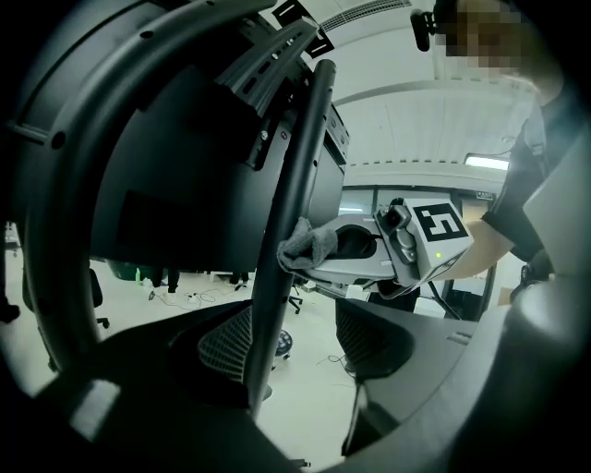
Query: Tell me how far into the scene the cloth at pixel (x=303, y=245) sits, measured from the camera. [centimeters] Roughly is fine.
Result: 13 centimeters
Query: What's the depth to the spot at (x=320, y=223)? [centimeters] Roughly is fine.
Result: 49 centimeters
Query: Can you tell how far the spot at (x=340, y=323) is from the camera? [centimeters] Roughly is fine.
Result: 8 centimeters
Query: Would the spot at (x=281, y=238) be more than 40 centimeters from the camera in this shot?
Result: no
Query: delta depth the spot at (x=321, y=234) vs the spot at (x=337, y=301)? [centimeters] Roughly is fine.
Result: 3 centimeters
